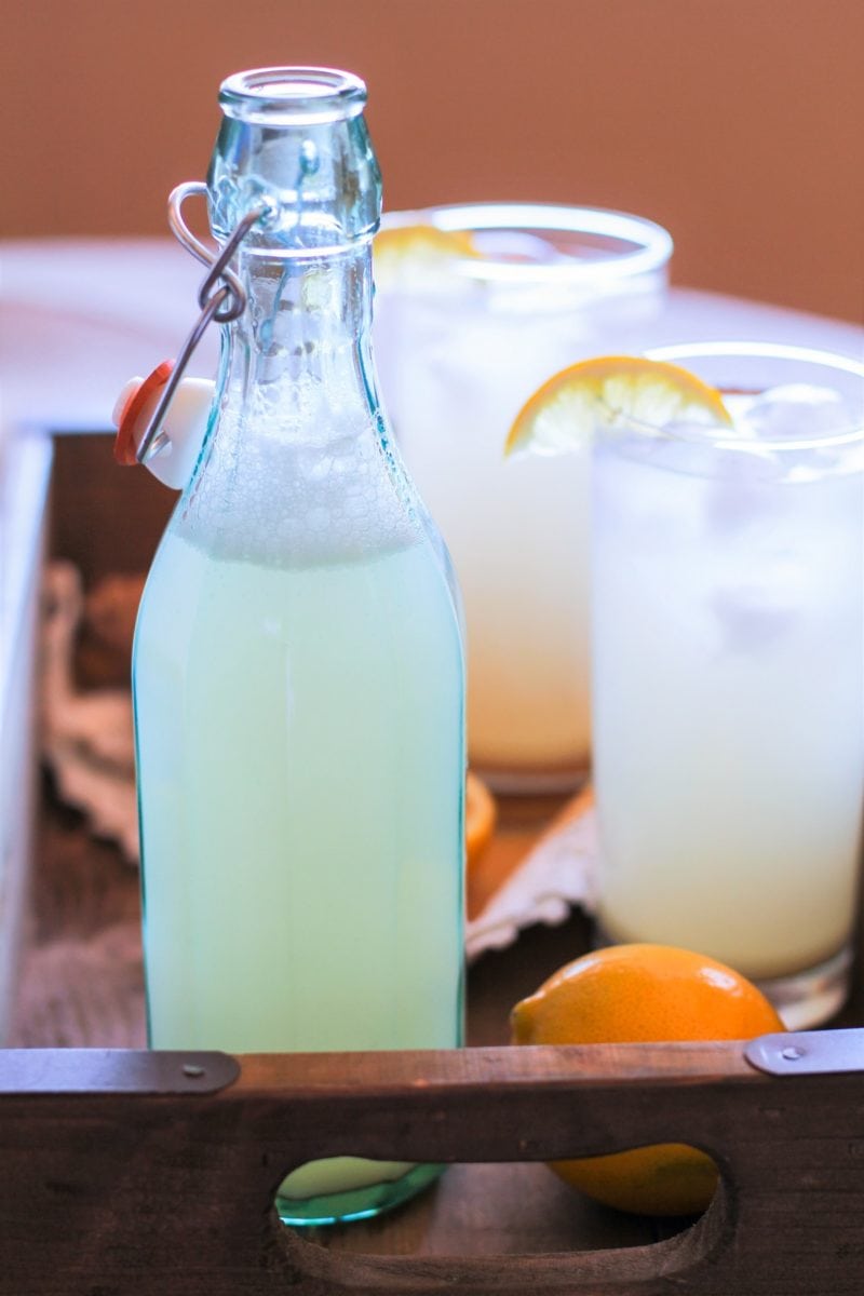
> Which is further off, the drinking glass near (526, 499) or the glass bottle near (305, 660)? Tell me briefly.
Looks like the drinking glass.
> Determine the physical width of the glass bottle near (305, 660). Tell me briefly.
About 7.0 cm.
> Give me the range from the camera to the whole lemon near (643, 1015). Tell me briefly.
Depth: 56.2 cm.
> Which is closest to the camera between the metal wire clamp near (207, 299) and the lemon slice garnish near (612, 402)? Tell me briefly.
That's the metal wire clamp.
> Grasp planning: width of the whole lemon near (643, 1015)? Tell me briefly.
The whole lemon near (643, 1015): about 6.0 cm.
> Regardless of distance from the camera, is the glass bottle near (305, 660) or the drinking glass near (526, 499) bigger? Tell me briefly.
The glass bottle is bigger.
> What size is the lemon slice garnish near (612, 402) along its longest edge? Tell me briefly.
Looks like 4.9 cm.
